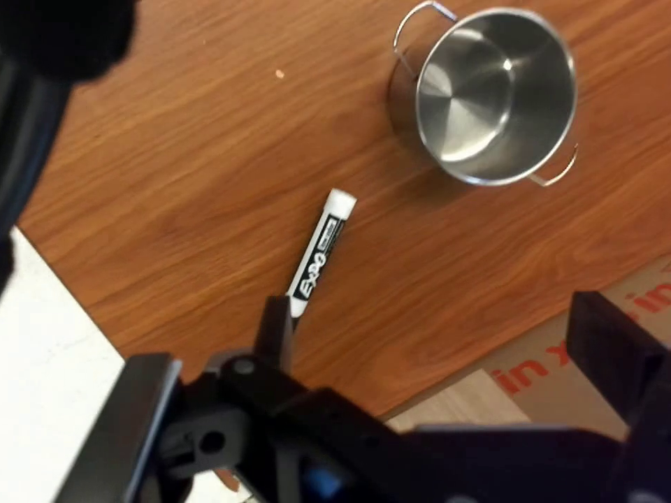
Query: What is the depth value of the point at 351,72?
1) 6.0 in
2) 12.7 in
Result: 2)
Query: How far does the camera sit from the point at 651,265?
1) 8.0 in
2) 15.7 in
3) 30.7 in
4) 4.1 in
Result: 2)
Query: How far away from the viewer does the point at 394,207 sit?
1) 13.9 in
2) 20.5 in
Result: 1)
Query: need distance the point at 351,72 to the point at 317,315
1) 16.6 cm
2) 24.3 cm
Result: 1)
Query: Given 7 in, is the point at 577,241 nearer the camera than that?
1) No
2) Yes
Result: 1)
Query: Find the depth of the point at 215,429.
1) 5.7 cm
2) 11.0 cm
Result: 2)
